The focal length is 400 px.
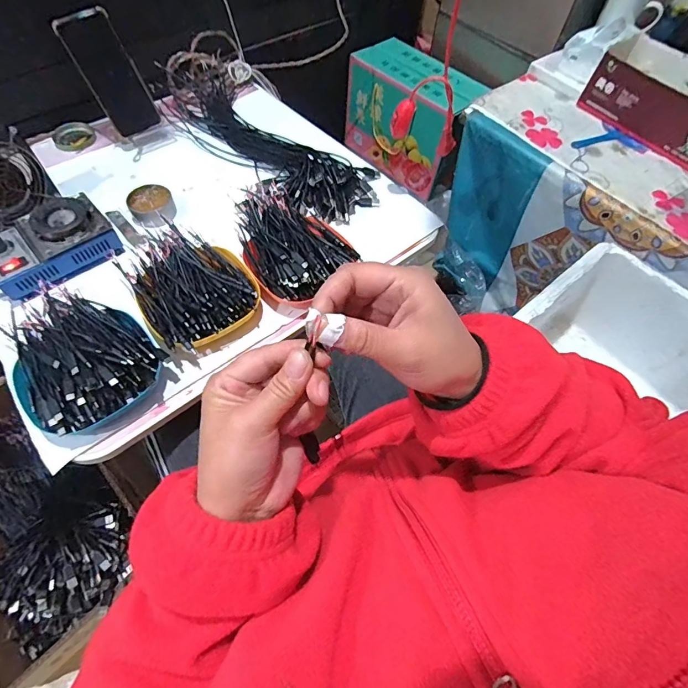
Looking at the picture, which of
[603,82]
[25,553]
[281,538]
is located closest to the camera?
[281,538]

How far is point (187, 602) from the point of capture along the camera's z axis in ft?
0.766

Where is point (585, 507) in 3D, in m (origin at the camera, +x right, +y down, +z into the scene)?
(0.155, 0.105, 0.259)

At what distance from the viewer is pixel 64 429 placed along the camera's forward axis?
40.8 centimetres

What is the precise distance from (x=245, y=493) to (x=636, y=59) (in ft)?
3.304

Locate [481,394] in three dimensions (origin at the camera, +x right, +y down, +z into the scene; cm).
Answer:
(9.2, 3.3, 26.9)

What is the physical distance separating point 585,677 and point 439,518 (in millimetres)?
115

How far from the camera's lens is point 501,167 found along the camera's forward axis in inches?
29.95

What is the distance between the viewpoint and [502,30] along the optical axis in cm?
87.1

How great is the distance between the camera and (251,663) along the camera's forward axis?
0.209m

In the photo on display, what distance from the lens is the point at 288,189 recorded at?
620 millimetres

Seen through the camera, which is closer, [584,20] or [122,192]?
[122,192]

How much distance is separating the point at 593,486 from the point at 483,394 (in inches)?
4.03

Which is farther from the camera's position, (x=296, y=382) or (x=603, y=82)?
(x=603, y=82)

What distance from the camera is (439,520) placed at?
275 millimetres

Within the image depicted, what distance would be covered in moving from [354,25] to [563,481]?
1.090 meters

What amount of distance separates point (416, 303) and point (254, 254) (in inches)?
13.14

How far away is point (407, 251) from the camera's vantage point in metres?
0.595

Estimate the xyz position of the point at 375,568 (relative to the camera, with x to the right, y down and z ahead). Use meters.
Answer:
(0.020, 0.143, 0.256)

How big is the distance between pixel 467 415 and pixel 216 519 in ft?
0.562

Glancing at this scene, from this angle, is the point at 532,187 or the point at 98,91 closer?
the point at 98,91

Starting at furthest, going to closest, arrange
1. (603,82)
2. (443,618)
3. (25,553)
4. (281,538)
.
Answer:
(603,82) → (25,553) → (281,538) → (443,618)

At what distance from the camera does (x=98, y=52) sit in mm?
610
